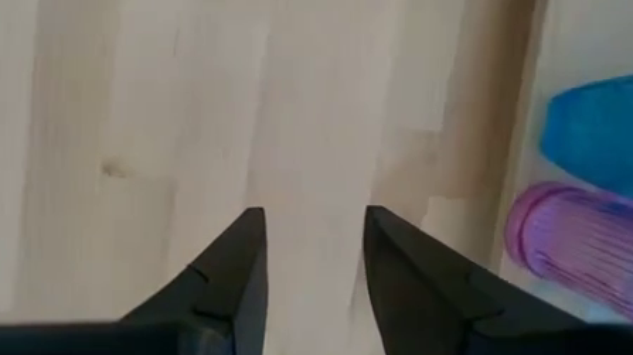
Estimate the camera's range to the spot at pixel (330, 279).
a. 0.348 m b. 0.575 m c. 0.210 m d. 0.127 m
a
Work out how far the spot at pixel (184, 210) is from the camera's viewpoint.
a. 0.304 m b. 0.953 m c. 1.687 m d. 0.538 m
a
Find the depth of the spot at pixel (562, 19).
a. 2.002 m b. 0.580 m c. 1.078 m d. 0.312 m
d
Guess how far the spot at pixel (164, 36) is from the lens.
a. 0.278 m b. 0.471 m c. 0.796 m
a
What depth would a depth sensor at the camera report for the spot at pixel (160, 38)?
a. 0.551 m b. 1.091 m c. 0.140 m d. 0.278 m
d
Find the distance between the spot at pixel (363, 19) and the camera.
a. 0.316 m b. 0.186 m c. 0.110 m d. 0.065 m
a
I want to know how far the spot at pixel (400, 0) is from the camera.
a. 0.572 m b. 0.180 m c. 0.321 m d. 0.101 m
c
